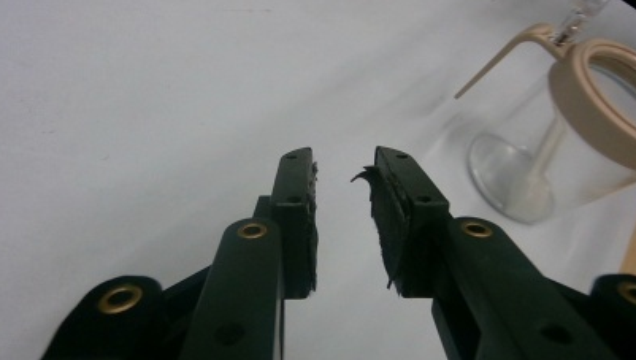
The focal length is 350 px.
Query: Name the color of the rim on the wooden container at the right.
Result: Tan, but the container is clear, not wooden.
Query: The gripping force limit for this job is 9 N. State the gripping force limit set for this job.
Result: The gripping force limit is 9 N.
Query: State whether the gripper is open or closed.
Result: It is open.
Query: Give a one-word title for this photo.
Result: Gripper
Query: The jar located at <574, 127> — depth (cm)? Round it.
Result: around 18 centimeters
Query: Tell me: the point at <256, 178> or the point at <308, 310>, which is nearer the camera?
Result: the point at <308, 310>
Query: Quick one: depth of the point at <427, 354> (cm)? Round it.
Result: around 18 centimeters
